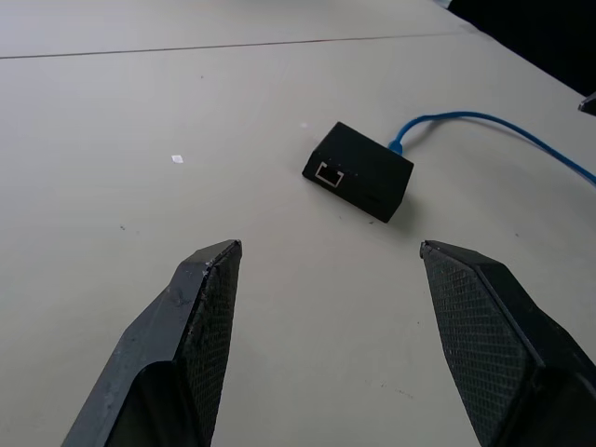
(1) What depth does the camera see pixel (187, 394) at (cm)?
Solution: Somewhere near 6.2 centimetres.
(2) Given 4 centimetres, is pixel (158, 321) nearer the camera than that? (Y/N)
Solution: N
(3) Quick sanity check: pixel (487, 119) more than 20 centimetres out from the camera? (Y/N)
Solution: Y
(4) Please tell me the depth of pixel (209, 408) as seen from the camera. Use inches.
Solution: 2.8 inches or so.
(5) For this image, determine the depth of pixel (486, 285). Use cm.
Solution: 7.1 centimetres, roughly.
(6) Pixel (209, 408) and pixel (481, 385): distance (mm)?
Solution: About 53 millimetres apart.
